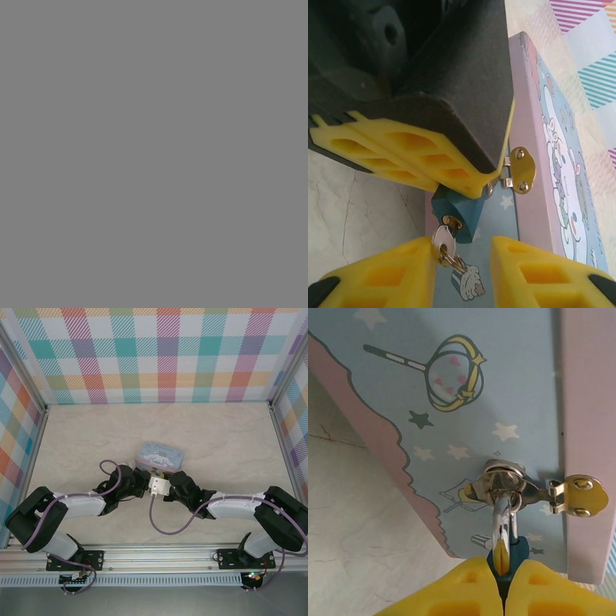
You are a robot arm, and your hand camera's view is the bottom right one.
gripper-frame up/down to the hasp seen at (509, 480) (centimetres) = up by 1.9
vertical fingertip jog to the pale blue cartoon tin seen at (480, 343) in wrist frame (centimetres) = up by 6.0
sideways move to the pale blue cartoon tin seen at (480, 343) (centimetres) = left by 0.5
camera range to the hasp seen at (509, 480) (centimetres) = 10.3
